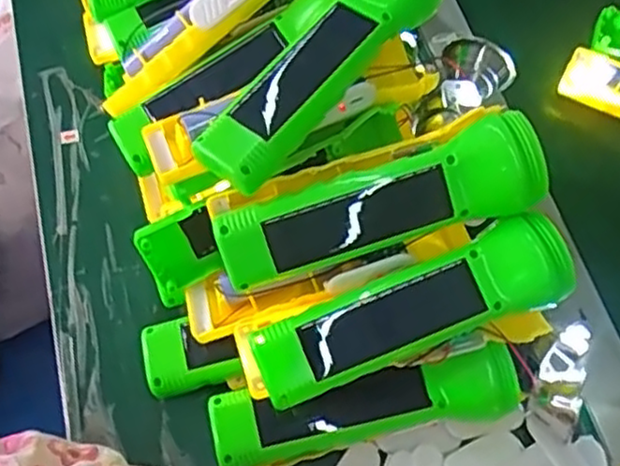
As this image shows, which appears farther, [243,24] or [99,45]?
[99,45]

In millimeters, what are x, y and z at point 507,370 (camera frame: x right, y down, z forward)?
(105, 73, 382)

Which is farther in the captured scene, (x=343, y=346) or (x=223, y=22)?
(x=223, y=22)

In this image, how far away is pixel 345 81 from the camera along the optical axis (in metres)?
0.369

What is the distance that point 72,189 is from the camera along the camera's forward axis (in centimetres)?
46.5

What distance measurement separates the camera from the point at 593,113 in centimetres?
55.0

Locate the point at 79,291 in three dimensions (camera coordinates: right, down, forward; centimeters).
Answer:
(-14.6, 3.7, 43.8)

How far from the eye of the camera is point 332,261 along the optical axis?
0.362 m

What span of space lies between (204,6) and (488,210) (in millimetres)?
202

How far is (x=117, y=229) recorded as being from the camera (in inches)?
18.13

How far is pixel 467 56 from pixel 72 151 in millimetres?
270

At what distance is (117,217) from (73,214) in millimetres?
29

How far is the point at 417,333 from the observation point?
354 millimetres

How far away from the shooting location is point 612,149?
534mm

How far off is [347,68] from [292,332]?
139 mm

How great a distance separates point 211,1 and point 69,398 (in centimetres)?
24.6

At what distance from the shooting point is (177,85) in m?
0.421

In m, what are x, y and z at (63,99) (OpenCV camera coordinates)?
(-0.177, -0.096, 0.497)

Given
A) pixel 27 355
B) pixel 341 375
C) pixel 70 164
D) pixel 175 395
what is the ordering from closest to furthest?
pixel 341 375
pixel 175 395
pixel 70 164
pixel 27 355

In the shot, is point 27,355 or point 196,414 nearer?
point 196,414

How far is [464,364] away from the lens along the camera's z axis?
37.9 centimetres

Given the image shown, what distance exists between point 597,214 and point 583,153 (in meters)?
0.054

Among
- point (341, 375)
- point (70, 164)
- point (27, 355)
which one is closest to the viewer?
point (341, 375)
